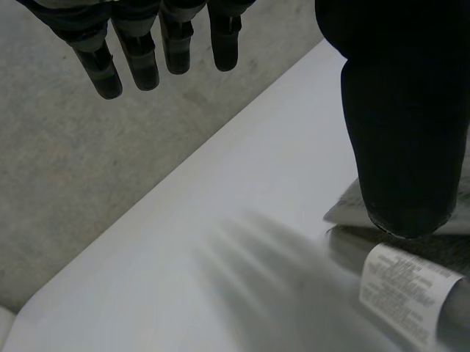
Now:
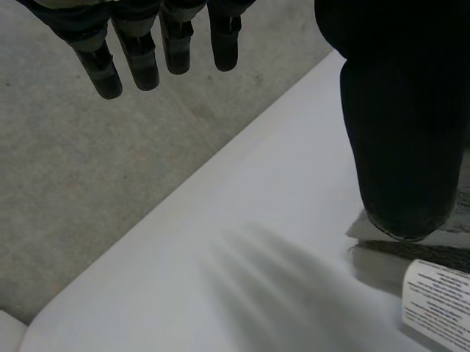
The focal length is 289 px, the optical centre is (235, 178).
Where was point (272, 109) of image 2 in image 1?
[266, 94]
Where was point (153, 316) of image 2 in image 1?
[142, 302]
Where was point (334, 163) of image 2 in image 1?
[329, 145]
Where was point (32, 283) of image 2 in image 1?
[20, 271]
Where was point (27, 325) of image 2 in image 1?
[15, 313]
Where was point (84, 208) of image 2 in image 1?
[73, 195]
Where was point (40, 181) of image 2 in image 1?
[25, 167]
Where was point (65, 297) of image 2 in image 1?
[54, 285]
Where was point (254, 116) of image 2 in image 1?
[247, 101]
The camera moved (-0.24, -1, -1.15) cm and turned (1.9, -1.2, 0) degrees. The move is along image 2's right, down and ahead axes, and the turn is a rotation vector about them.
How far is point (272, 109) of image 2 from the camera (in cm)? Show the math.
Match in image 1: (266, 94)
Lens distortion: small
Without the rotation = (266, 94) rotated by (-1.9, 1.2, 0) degrees = (272, 104)
Shift in y = 104 − 109 = -5 px, too small to triangulate
Depth by eye ≈ 73.1 cm
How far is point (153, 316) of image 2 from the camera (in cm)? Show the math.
Match in image 1: (142, 302)
Lens distortion: small
Without the rotation = (142, 302) rotated by (-1.9, 1.2, 0) degrees = (147, 313)
Shift in x = 147 − 153 = -6 px, too small to triangulate
Depth by eye ≈ 33.9 cm
